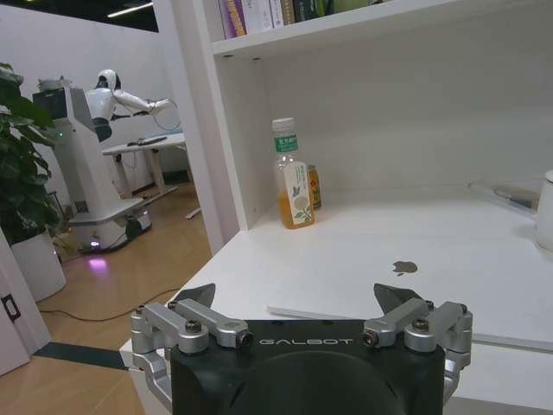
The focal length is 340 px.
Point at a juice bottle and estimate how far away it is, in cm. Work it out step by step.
Position in the image: (292, 173)
Endpoints: (286, 119), (298, 227)
Apparent size = √((298 − 286)² + (227 − 119)²) = 109 px
Actual size ≈ 20.0 cm
Distance = focal length × actual size / apparent size = 340 × 20.0 / 109 = 62.4 cm
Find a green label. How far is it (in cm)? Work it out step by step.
Position in the image: (285, 144)
Endpoints: (275, 145), (296, 142)
Apparent size = √((296 − 275)² + (145 − 142)²) = 21 px
Actual size ≈ 3.9 cm
Distance = focal length × actual size / apparent size = 340 × 3.9 / 21 = 63.1 cm
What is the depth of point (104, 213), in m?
2.728
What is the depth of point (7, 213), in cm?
202.1
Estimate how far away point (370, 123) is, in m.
0.763
